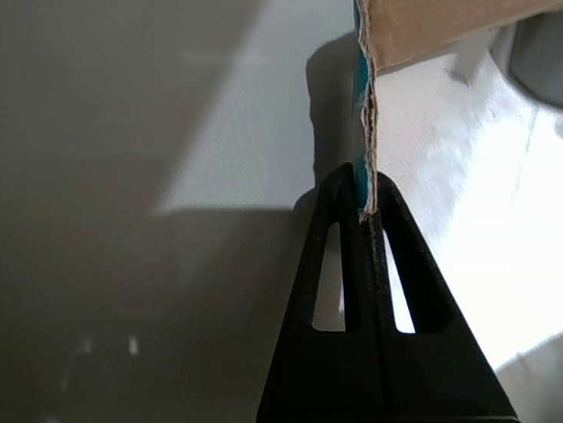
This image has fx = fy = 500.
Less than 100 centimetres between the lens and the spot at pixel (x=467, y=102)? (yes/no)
Yes
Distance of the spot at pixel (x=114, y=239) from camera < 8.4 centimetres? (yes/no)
No
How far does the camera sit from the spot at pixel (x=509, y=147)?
58.9 centimetres from the camera.
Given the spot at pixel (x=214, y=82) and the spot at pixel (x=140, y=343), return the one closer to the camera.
The spot at pixel (x=140, y=343), it seems.
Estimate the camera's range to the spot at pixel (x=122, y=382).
I'd say 17.3 centimetres.
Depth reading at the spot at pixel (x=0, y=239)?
Roughly 18.8 centimetres.
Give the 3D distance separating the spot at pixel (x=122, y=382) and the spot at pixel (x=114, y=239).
About 5.0 centimetres apart.
